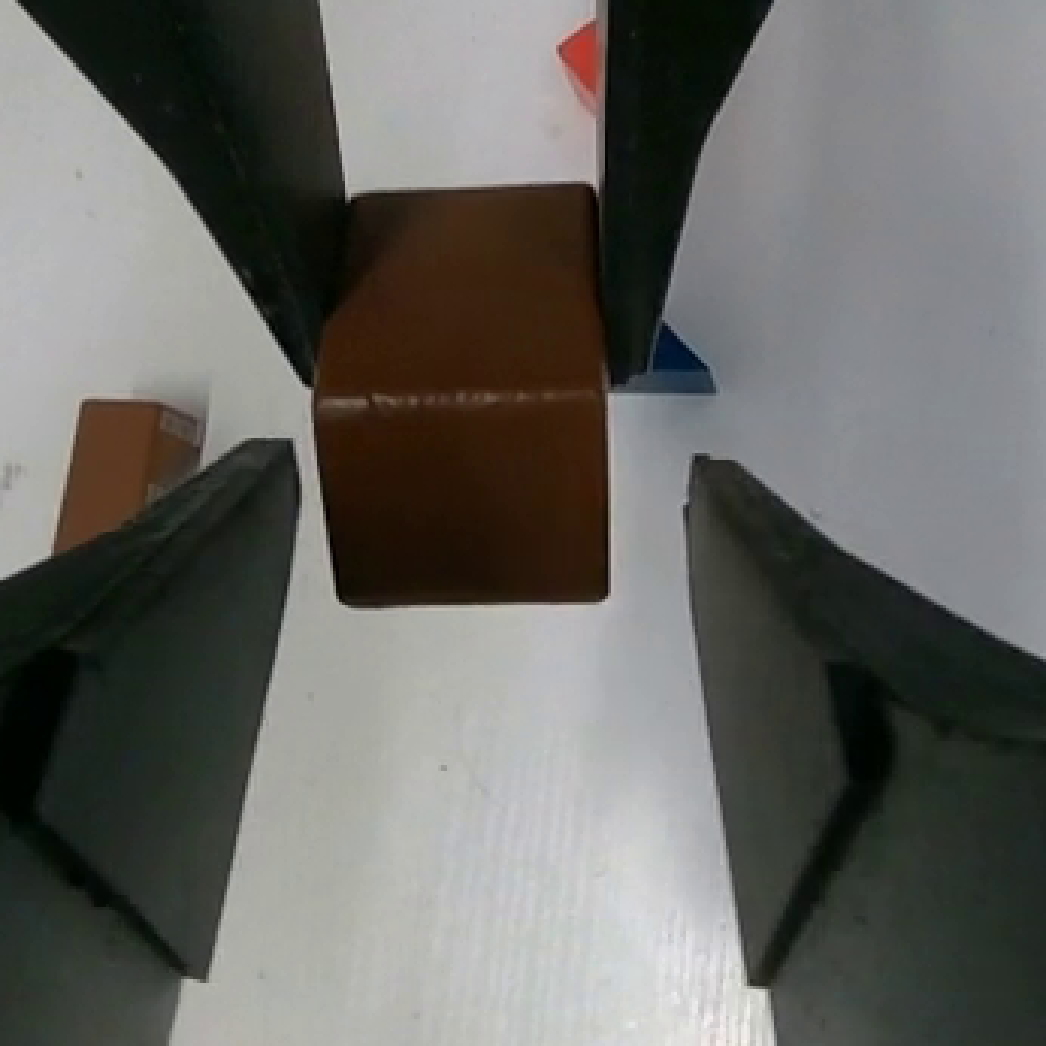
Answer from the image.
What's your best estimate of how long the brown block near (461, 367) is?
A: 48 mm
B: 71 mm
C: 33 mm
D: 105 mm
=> A
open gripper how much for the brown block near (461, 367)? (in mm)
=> 30 mm
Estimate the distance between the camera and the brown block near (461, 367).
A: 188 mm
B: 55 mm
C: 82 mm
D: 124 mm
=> D
